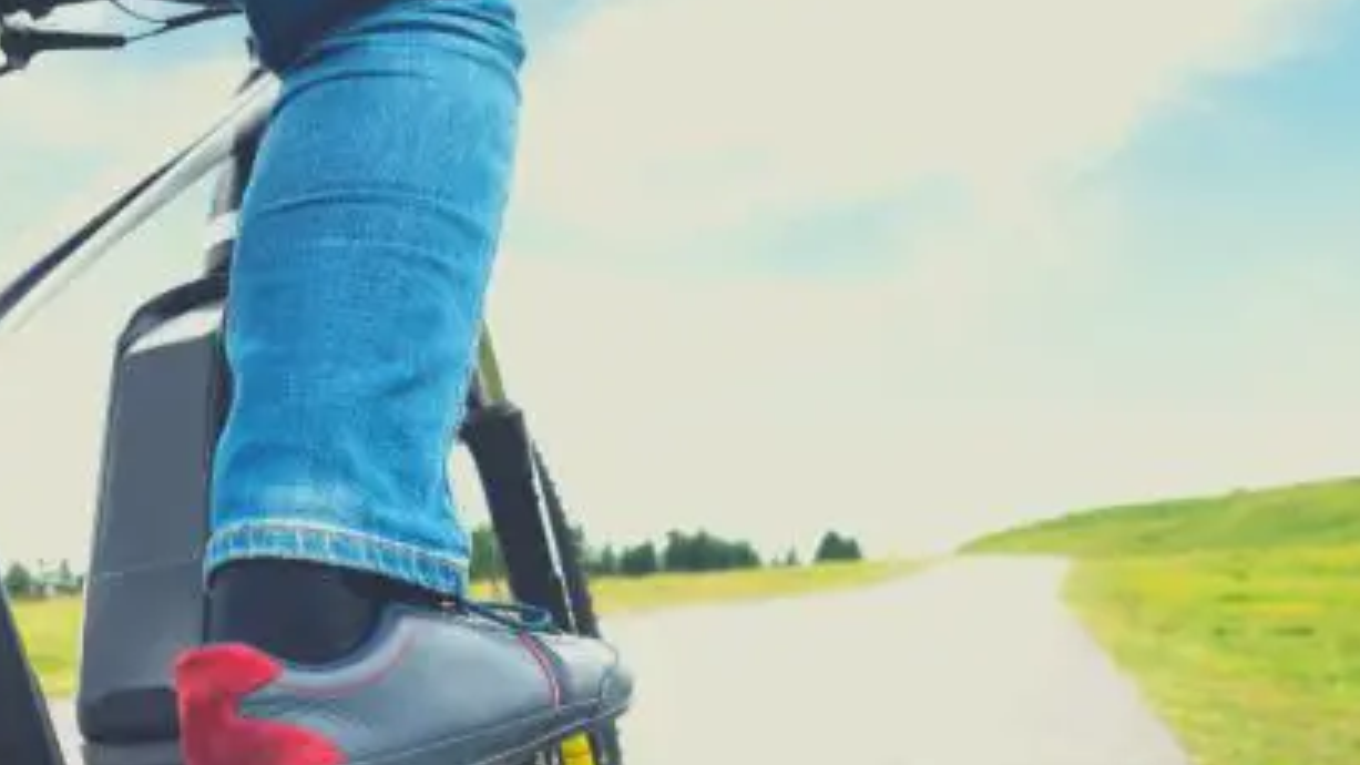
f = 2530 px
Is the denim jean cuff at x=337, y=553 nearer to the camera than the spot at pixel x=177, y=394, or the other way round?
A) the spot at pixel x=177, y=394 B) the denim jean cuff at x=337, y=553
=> B
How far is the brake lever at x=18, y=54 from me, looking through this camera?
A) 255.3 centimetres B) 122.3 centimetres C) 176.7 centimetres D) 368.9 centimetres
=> C
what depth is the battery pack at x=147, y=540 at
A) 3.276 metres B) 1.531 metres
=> B
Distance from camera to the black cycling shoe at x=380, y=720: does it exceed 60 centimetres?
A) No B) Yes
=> B
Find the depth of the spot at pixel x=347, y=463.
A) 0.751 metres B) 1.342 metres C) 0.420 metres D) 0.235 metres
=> B
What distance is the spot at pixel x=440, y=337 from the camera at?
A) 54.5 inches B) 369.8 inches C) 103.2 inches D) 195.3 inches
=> A
